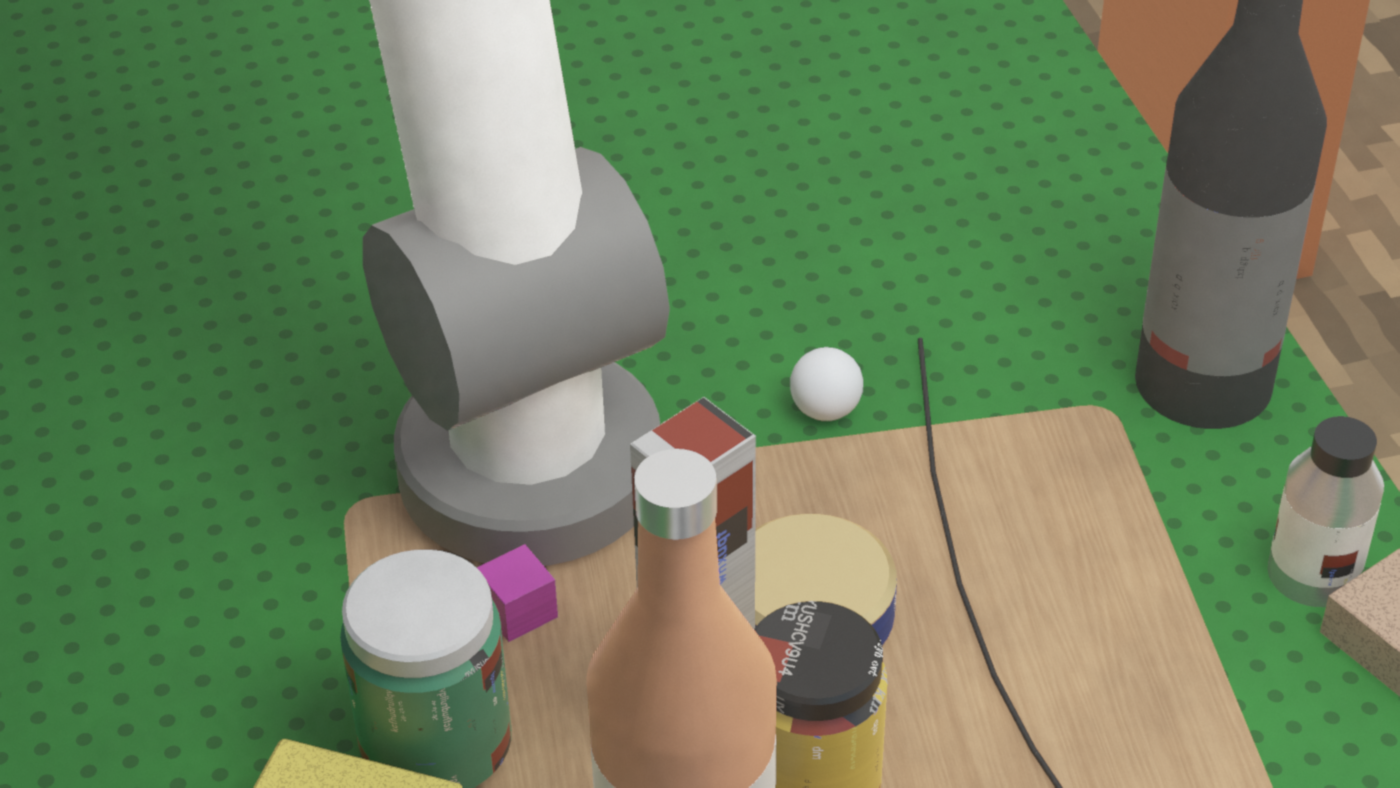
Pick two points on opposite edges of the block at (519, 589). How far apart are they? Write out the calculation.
Real size: about 4.0 cm
Endpoints: (502, 555), (538, 626)
Size in pixels = sqrt((538 - 502)^2 + (626 - 555)^2) = 80 px
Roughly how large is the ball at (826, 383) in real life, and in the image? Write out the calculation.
Real size: about 3.9 cm
Endpoints: (826, 348), (826, 420)
Size in pixels = 420 - 348 = 72 px
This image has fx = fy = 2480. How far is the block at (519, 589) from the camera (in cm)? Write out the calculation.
Depth = focal length * real size / size in pixels = 2480 * 4.0 / 80 = 124.0 cm
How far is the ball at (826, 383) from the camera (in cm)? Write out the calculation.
Depth = focal length * real size / size in pixels = 2480 * 3.9 / 72 = 134.3 cm
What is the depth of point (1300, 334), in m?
2.559
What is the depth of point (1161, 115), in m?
2.539
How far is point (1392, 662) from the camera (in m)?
1.209
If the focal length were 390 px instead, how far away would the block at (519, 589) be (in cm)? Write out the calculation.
Depth = focal length * real size / size in pixels = 390 * 4.0 / 80 = 19.5 cm
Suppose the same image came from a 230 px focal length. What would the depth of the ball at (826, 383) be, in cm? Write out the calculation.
Depth = focal length * real size / size in pixels = 230 * 3.9 / 72 = 12.5 cm
